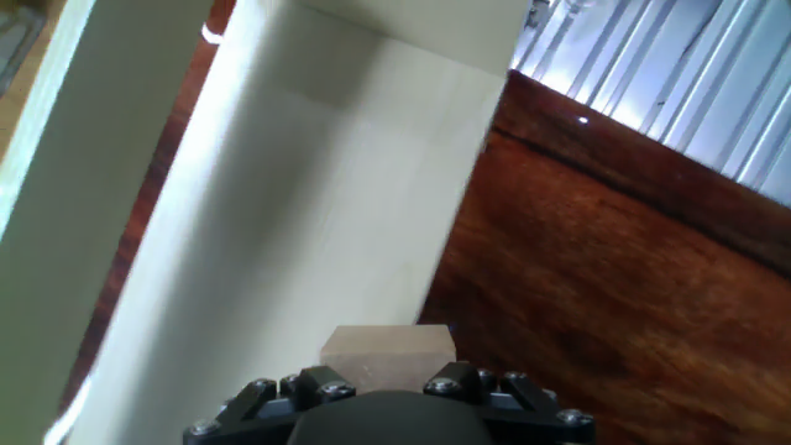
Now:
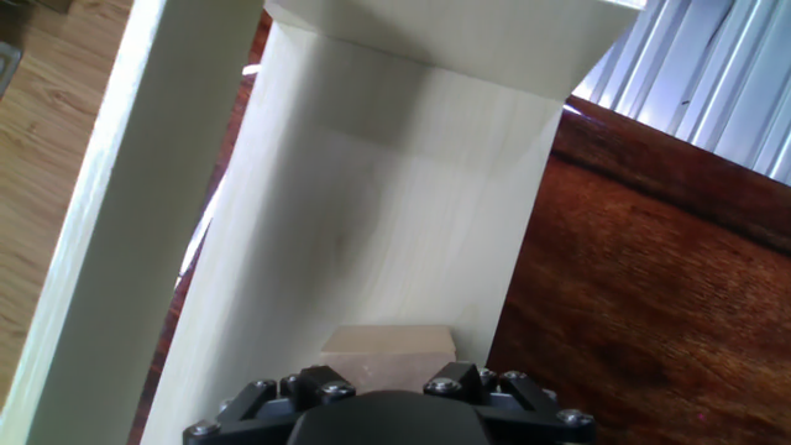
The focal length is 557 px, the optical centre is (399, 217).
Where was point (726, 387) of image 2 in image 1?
[682, 382]
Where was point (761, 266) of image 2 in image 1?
[724, 266]
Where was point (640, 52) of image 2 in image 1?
[619, 51]
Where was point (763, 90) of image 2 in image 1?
[736, 95]
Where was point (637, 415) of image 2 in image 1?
[593, 404]
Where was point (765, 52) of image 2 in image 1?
[741, 58]
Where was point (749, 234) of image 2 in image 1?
[714, 233]
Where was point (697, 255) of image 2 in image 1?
[661, 251]
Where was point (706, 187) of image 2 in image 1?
[674, 185]
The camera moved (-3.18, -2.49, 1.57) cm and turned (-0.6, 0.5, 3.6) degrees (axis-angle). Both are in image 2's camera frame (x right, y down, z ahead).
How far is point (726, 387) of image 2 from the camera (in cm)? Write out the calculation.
Same point in image 1: (682, 382)
Lens distortion: small
Without the rotation = (682, 382) rotated by (0.6, -0.5, -3.6) degrees = (685, 357)
Shift in x = 685 − 726 = -41 px
Pixels from centre = 685 − 399 = 286 px
Depth = (focal length × move right − pixels from centre × move ahead) / shift = (557 × (-3.18) − 286 × 1.57) / (-41) = (-1771.26 − 449.02) / (-41) = -2220.28 / (-41) = 54.2 cm
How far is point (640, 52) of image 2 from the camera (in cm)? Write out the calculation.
Same point in image 1: (619, 51)
Lens distortion: small
Without the rotation = (619, 51) rotated by (0.6, -0.5, -3.6) degrees = (603, 32)
Shift in x = 603 − 640 = -37 px
Pixels from centre = 603 − 399 = 204 px
Depth = (focal length × move right − pixels from centre × move ahead) / shift = (557 × (-3.18) − 204 × 1.57) / (-37) = (-1771.26 − 320.28) / (-37) = -2091.54 / (-37) = 56.5 cm
